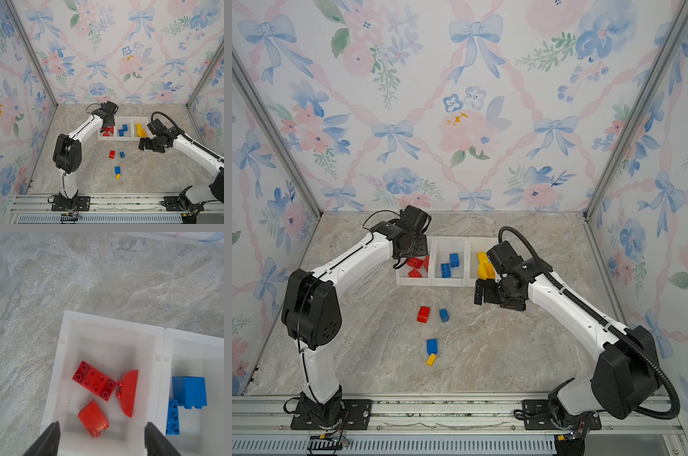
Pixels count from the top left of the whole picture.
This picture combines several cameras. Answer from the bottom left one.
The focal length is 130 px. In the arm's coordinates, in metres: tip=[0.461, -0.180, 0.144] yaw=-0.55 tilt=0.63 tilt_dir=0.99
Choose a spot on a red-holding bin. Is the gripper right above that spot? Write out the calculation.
Red-holding bin: at (108, 320)
Going straight down, the gripper lands at: (98, 400)
Error right in the picture ≈ 0.010 m
Error up in the picture ≈ 0.096 m
Picture right, in the arm's axes = (cos(yaw), sin(yaw)) = (cos(-0.55), sin(-0.55)) = (0.853, -0.523)
Picture up, in the arm's axes = (-sin(yaw), cos(yaw)) = (0.523, 0.853)
Move = error right × picture right + error up × picture up = 0.010 × (0.853, -0.523) + 0.096 × (0.523, 0.853) = (0.059, 0.077) m
New position = tip + move = (0.461, -0.180) + (0.059, 0.077) = (0.520, -0.103) m
Length of the move = √(0.059² + 0.077²) = 0.097 m
Lined up (within 0.02 m)? 0.097 ≥ 0.02, so no
